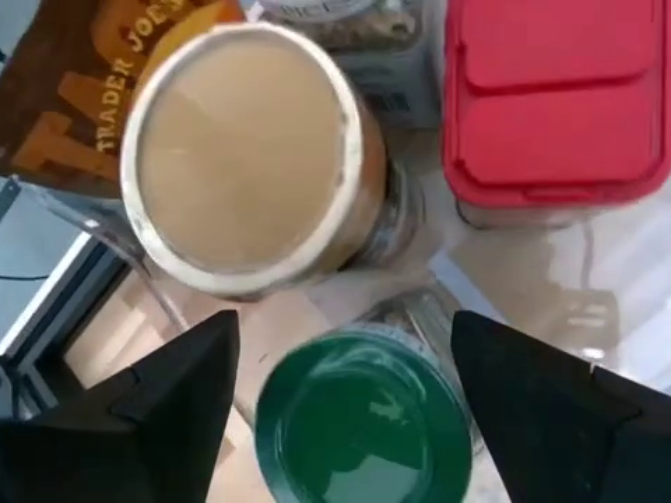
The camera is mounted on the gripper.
- Straight-line distance, gripper fingertips to the green-lidded jar @ 362,418? Answer in mm. No need to be exact. Return JSON.
- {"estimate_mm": 25}
